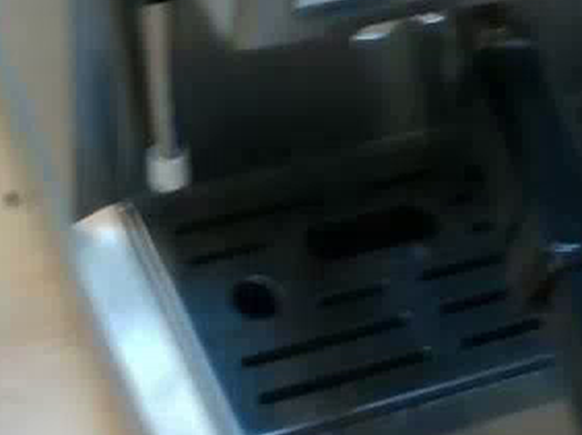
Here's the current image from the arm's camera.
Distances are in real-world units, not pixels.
point-to-point distance pixel 362,275–pixel 234,114:
7.4 cm
3D distance between pixel 120,219 and pixel 411,256:
10.8 cm
pixel 95,153 to pixel 254,392 straight line:
10.2 cm
pixel 254,392 camera depth:
41.4 cm
depth at pixel 141,168:
45.0 cm
sensor-to-pixel 95,153 distance:
44.0 cm
pixel 120,219 camera range:
45.7 cm
